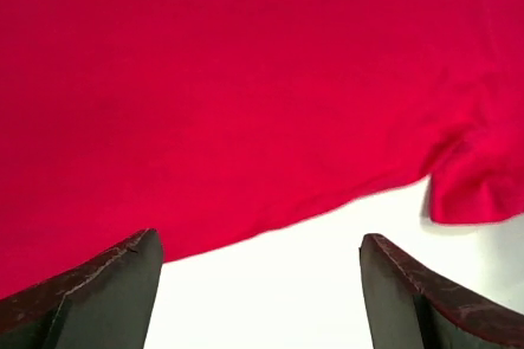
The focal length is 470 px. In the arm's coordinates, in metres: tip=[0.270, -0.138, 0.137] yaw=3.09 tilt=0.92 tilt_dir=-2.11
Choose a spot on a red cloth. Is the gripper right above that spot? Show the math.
Red cloth: at (206, 72)
Where the gripper would land: (153, 202)
Offset right in the image ≈ 0.030 m
Offset up in the image ≈ 0.071 m
Image right, in the arm's axes = (cos(yaw), sin(yaw)) = (cos(3.09), sin(3.09)) = (-0.999, 0.052)
Image up, in the arm's axes = (-sin(yaw), cos(yaw)) = (-0.052, -0.999)
Move = offset right × image right + offset up × image up = 0.030 × (-0.999, 0.052) + 0.071 × (-0.052, -0.999) = (-0.034, -0.069) m
New position = tip + move = (0.270, -0.138) + (-0.034, -0.069) = (0.236, -0.207) m
Distance to move = √((-0.034)² + (-0.069)²) = 0.077 m
Lined up (within 0.02 m)? 0.077 ≥ 0.02, so no
